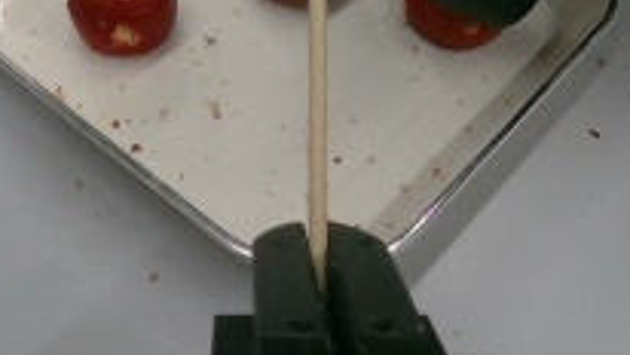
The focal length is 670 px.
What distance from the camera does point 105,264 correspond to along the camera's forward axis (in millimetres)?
149

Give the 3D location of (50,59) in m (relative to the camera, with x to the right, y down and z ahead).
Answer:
(-0.074, -0.033, 0.182)

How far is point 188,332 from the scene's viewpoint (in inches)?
5.60

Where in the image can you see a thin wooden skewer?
[316, 59]

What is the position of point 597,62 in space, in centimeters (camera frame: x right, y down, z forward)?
(8.4, -3.4, 21.2)

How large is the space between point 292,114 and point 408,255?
49 mm

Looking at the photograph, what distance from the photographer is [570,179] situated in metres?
0.183

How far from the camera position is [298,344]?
72mm

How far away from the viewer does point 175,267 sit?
0.151 metres

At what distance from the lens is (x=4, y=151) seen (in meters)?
0.165

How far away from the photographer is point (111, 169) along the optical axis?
16.6cm

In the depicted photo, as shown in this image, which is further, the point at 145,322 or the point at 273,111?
the point at 273,111

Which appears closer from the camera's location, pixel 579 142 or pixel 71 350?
pixel 71 350

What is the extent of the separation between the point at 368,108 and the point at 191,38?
0.180ft

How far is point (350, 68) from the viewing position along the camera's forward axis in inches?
7.60

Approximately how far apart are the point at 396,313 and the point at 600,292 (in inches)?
4.19

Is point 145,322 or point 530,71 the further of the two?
point 530,71

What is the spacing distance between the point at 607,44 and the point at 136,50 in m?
0.142
